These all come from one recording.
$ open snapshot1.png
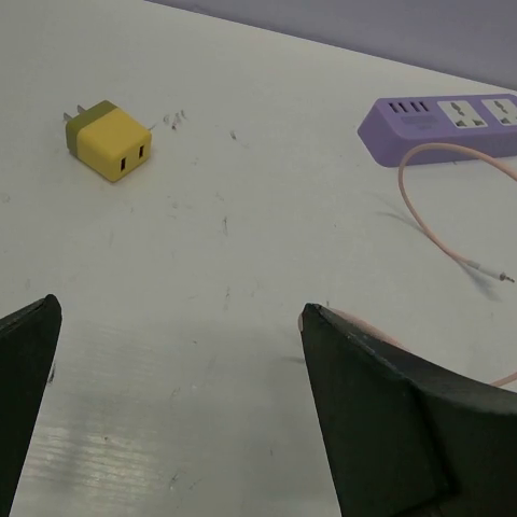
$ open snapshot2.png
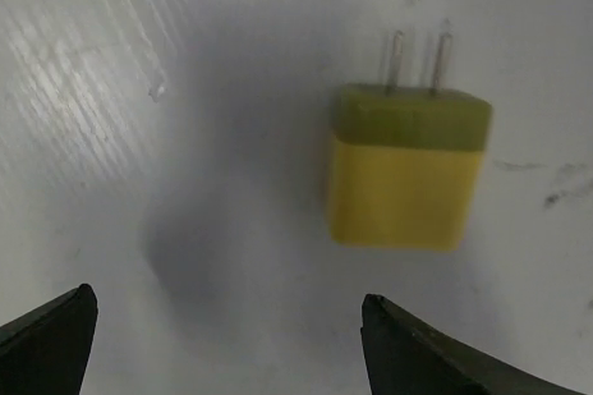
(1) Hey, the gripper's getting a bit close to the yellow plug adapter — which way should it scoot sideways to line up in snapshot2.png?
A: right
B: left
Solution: A
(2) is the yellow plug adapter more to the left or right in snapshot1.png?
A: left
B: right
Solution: A
